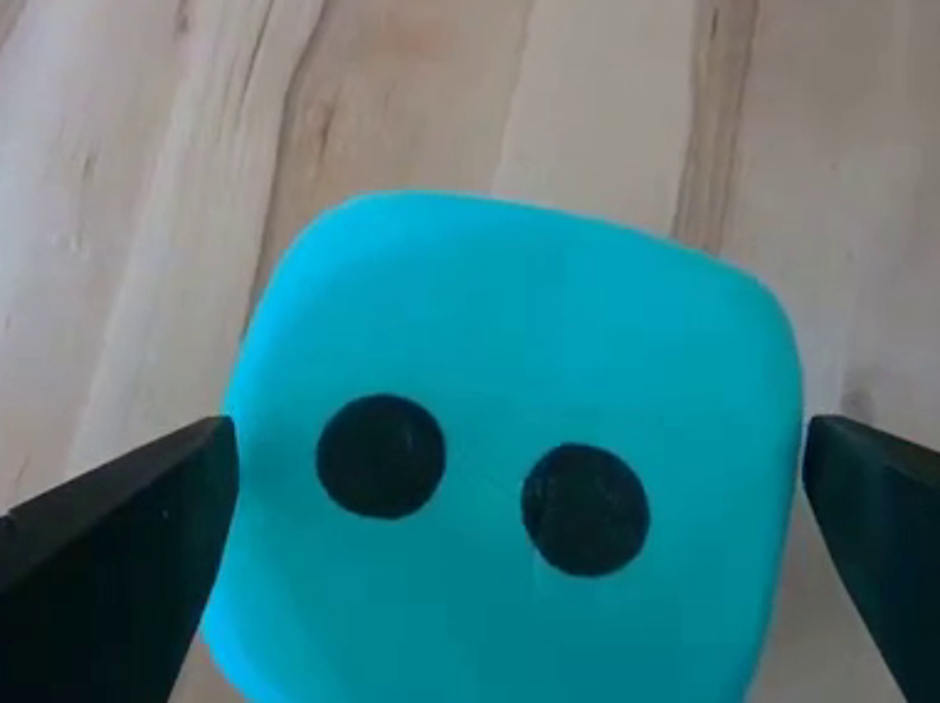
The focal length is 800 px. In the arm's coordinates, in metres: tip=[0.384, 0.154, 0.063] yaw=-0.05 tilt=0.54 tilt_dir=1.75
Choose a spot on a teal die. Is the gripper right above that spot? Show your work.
Teal die: pixel (514, 395)
Spot straight below the gripper: (527, 445)
Offset right in the image: about -0.001 m
Offset up in the image: about 0.007 m
Image right, in the arm's axes = (cos(yaw), sin(yaw)) = (cos(-0.05), sin(-0.05)) = (0.999, -0.050)
Image up, in the arm's axes = (-sin(yaw), cos(yaw)) = (0.050, 0.999)
Move = offset right * image right + offset up * image up = -0.001 * (0.999, -0.050) + 0.007 * (0.050, 0.999) = (-0.001, 0.007) m
Goal = tip + move = (0.384, 0.154) + (-0.001, 0.007) = (0.383, 0.161) m
Distance to move = sqrt((-0.001)^2 + 0.007^2) = 0.007 m
Lined up (within 0.02 m)? 0.007 < 0.02, so yes
